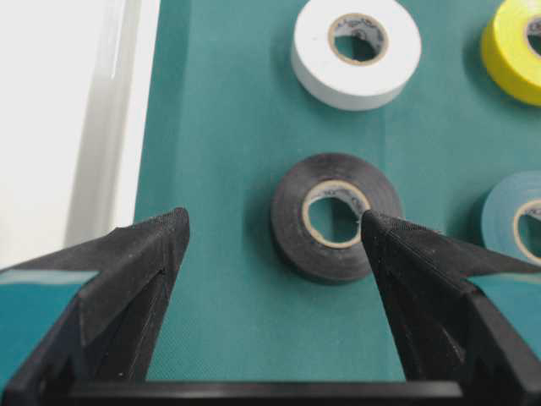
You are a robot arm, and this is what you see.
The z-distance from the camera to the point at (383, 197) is 28 cm.
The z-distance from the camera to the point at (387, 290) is 15 cm.
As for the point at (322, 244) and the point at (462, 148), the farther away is the point at (462, 148).
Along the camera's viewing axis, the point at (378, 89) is 31 cm out.
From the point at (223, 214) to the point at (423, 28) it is 18 cm.
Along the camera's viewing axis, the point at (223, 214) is 29 cm out.
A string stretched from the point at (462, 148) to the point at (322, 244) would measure 11 cm.
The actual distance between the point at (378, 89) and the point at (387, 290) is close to 18 cm.
